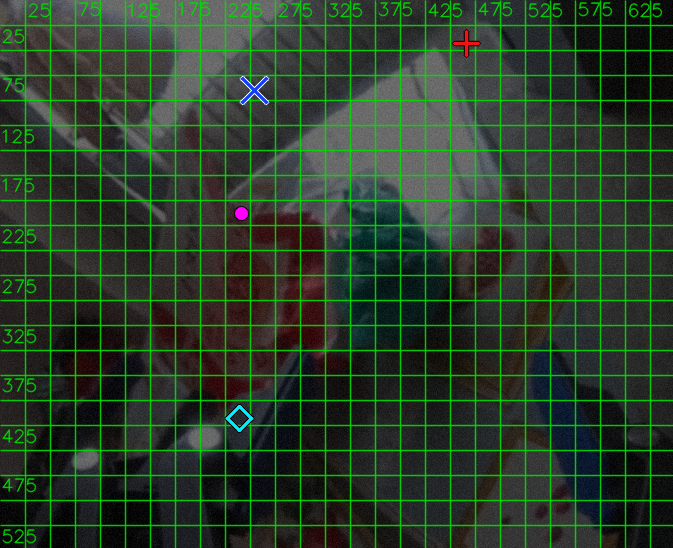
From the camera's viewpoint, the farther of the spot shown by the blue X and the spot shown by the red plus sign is the spot shown by the blue X.
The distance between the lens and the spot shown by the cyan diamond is 3.6 inches.
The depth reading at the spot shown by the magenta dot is 13.5 inches.
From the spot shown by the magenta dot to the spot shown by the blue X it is 85.5 inches.
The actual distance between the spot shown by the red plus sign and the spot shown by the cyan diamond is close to 71.9 inches.
